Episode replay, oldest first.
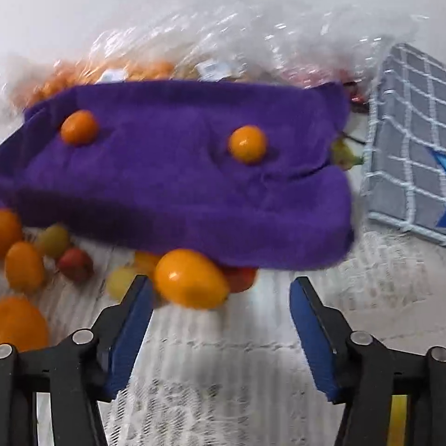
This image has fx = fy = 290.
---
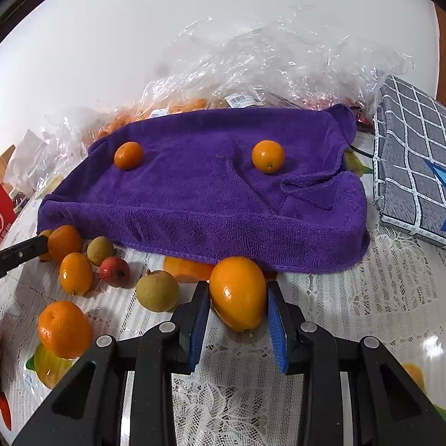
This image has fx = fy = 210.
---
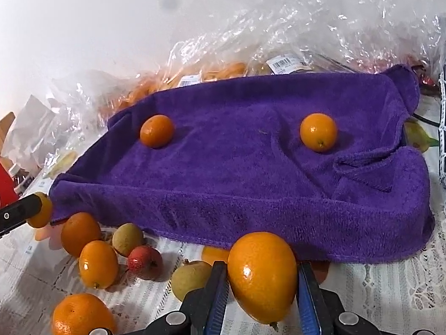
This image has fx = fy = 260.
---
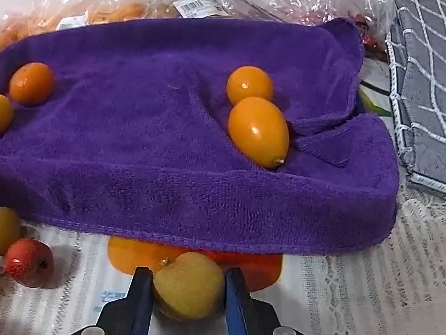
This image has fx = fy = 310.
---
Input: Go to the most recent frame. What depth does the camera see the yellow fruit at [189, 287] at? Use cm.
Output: 10.5 cm
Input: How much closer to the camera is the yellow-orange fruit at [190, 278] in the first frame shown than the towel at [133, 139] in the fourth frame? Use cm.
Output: 4.0 cm
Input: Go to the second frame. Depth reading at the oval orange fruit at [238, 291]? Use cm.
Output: 10.0 cm
